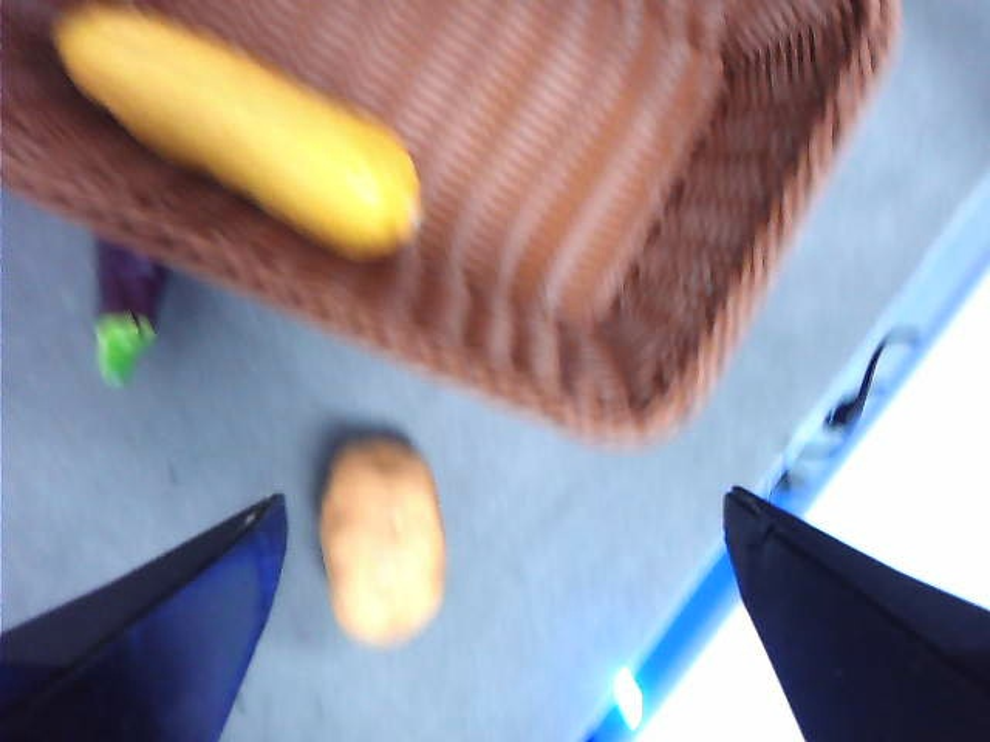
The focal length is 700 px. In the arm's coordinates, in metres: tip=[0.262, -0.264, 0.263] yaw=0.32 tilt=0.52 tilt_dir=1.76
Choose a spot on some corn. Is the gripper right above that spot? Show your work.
Corn: pixel (234, 127)
Spot straight below the gripper: (474, 494)
Error right in the image ≈ -0.095 m
Error up in the image ≈ 0.141 m
Image right, in the arm's axes = (cos(yaw), sin(yaw)) = (cos(0.32), sin(0.32)) = (0.949, 0.315)
Image up, in the arm's axes = (-sin(yaw), cos(yaw)) = (-0.315, 0.949)
Move = error right × image right + error up × image up = -0.095 × (0.949, 0.315) + 0.141 × (-0.315, 0.949) = (-0.135, 0.104) m
Goal = tip + move = (0.262, -0.264) + (-0.135, 0.104) = (0.127, -0.160) m
Length of the move = √((-0.135)² + 0.104²) = 0.170 m
Lined up (within 0.02 m)? 0.170 ≥ 0.02, so no
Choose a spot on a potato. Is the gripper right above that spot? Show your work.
Potato: pixel (381, 537)
Spot straight below the gripper: (474, 494)
Error right in the image ≈ -0.043 m
Error up in the image ≈ -0.017 m
Image right, in the arm's axes = (cos(yaw), sin(yaw)) = (cos(0.32), sin(0.32)) = (0.949, 0.315)
Image up, in the arm's axes = (-sin(yaw), cos(yaw)) = (-0.315, 0.949)
Move = error right × image right + error up × image up = -0.043 × (0.949, 0.315) + (-0.017) × (-0.315, 0.949) = (-0.035, -0.030) m
Goal = tip + move = (0.262, -0.264) + (-0.035, -0.030) = (0.227, -0.294) m
Length of the move = √((-0.035)² + (-0.030)²) = 0.046 m
Lined up (within 0.02 m)? 0.046 ≥ 0.02, so no
